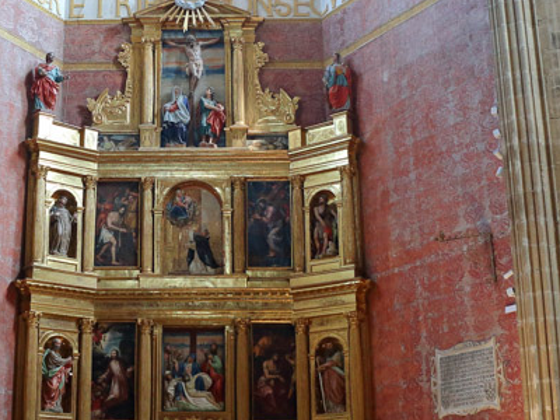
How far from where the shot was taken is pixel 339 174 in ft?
61.7

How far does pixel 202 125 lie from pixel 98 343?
3922 millimetres

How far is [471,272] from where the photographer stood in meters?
16.6

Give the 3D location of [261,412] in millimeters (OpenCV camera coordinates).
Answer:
(-299, 3046, 18466)

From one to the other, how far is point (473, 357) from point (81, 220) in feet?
21.3

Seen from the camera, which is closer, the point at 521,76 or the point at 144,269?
the point at 521,76

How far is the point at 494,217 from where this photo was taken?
1633 centimetres

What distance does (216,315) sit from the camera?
18.7 metres

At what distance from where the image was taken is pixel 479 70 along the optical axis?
1688cm

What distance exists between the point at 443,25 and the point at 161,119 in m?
4.91

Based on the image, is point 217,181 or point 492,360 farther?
point 217,181

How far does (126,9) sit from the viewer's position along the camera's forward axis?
20.1m

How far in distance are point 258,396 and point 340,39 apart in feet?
19.4

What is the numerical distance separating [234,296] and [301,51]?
4339mm

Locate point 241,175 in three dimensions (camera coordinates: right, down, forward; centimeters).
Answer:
(-62, -55, 1938)

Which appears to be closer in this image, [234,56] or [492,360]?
[492,360]

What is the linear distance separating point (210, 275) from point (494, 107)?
206 inches

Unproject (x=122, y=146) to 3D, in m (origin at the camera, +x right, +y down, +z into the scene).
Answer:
(-2.56, -1.03, 19.51)

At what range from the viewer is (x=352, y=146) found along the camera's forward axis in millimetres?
18797

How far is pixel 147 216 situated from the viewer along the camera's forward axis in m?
19.2

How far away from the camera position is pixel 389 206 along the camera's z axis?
59.8 ft
